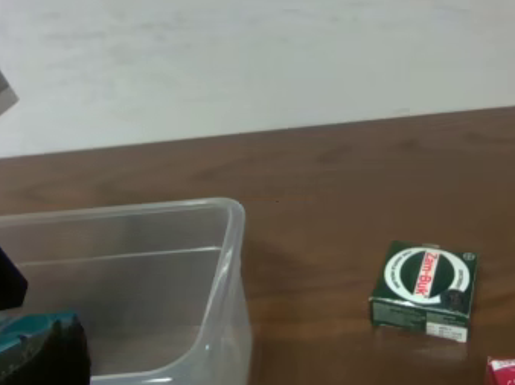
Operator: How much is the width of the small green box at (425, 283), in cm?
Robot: around 6 cm
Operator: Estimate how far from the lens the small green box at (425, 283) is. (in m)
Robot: around 0.32 m
